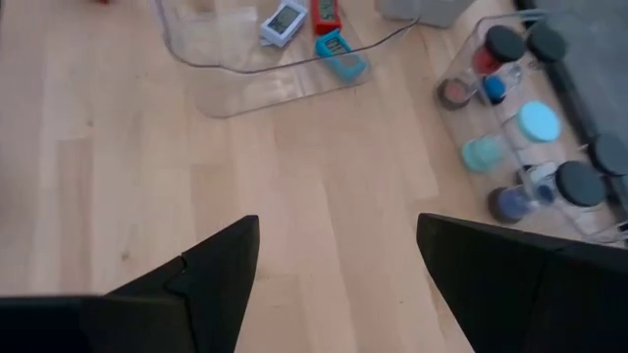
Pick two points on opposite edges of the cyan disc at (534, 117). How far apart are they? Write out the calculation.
Physical span ~ 4.5 cm
Edge pixels: (522, 106), (555, 138)
Span in pixels = sqrt((555 - 522)**2 + (138 - 106)**2) = 46 px
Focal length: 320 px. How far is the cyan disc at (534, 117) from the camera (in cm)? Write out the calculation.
Distance from the camera = focal length * physical span / span in pixels = 320 * 4.5 / 46 = 31.3 cm
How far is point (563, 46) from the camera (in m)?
0.358
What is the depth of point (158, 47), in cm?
37.9
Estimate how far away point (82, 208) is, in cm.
30.8
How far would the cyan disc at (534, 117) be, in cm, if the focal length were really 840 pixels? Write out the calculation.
Distance from the camera = focal length * physical span / span in pixels = 840 * 4.5 / 46 = 82.2 cm
